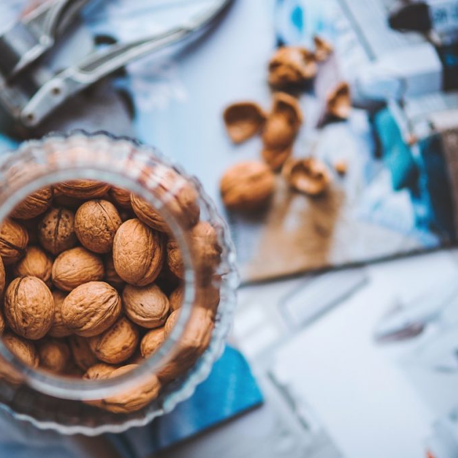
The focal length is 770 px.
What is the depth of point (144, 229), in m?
0.43
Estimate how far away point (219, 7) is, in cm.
52.7
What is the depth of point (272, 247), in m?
0.52
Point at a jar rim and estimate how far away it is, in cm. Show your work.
Pixel: (68, 382)
Opposite edges: (77, 159), (91, 399)
Size in the image = √((91 - 77)² + (399 - 159)²) = 240 px
Physical size ≈ 11.9 cm
Distance from the camera = focal length × physical size / size in the image = 770 × 11.9 / 240 = 38.2 cm
